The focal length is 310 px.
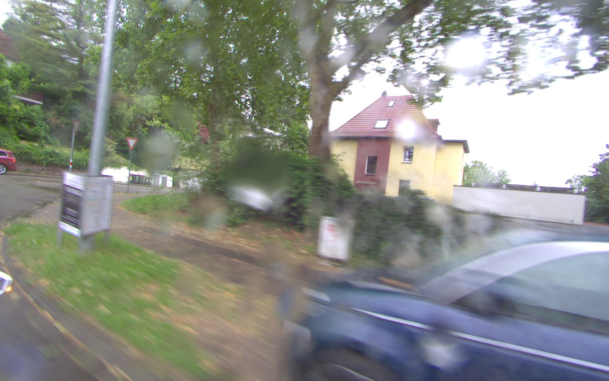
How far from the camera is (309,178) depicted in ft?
27.7

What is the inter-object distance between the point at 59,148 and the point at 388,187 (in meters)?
32.7

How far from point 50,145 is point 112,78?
1373 inches

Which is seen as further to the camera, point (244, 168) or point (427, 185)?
point (427, 185)

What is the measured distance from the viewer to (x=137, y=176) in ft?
117

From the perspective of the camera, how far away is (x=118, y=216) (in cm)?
970

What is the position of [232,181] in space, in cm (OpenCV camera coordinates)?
(-248, -57, 1059)

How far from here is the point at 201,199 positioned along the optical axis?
11906 mm

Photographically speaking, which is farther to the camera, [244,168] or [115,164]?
[115,164]

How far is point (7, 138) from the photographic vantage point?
85.0 ft

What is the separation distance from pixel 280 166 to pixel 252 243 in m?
2.51

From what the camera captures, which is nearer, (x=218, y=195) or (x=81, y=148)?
(x=218, y=195)

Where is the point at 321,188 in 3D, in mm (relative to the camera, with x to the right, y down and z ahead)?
(420, -277, 8264)

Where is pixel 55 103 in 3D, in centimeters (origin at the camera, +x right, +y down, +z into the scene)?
(-2964, -1081, 3703)

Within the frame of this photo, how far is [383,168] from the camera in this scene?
28.7m

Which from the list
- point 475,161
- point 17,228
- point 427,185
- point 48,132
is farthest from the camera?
point 475,161

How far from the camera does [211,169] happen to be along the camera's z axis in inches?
457

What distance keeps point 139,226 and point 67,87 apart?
36592 mm

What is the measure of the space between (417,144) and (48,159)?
1298 inches

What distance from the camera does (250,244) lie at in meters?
8.01

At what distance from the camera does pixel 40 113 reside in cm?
3126

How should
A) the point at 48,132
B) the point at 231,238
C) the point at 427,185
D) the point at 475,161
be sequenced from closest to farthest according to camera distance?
the point at 231,238
the point at 427,185
the point at 48,132
the point at 475,161

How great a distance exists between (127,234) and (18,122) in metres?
33.2
